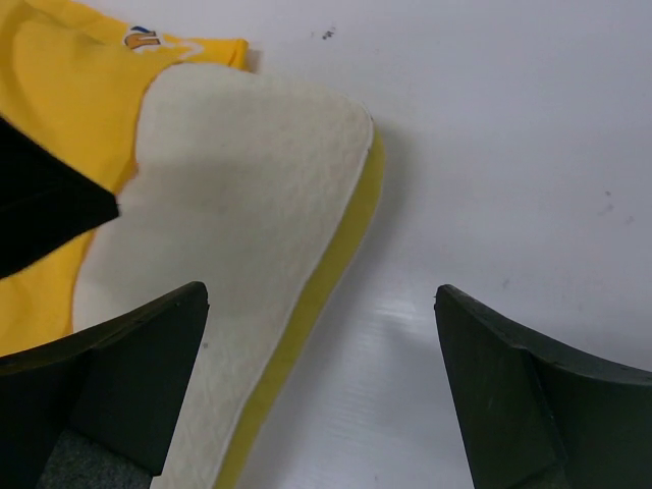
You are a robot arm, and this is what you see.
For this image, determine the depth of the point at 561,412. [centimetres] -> I'd estimate 6.7 cm.
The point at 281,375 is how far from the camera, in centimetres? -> Depth: 26.9 cm.
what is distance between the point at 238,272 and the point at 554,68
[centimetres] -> About 27.0 cm, straight-line.
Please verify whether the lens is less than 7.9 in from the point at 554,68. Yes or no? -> No
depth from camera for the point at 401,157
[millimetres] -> The depth is 315 mm.
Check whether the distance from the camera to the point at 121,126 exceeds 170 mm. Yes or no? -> Yes
